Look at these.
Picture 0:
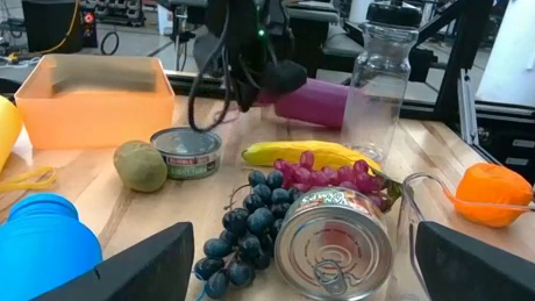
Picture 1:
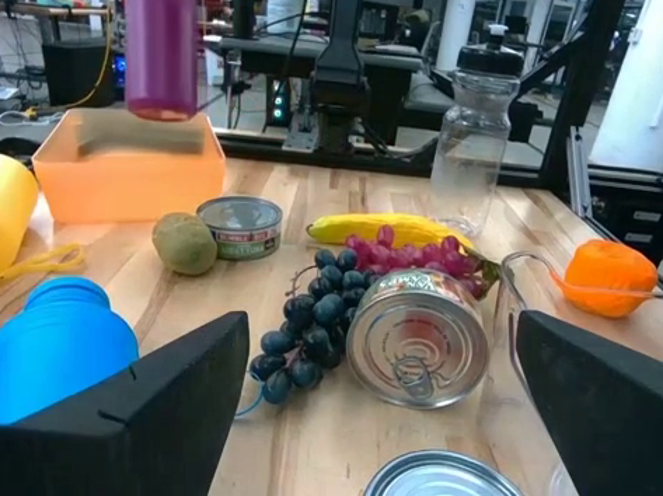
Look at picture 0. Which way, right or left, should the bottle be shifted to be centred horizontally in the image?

Left

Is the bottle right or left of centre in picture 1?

Left

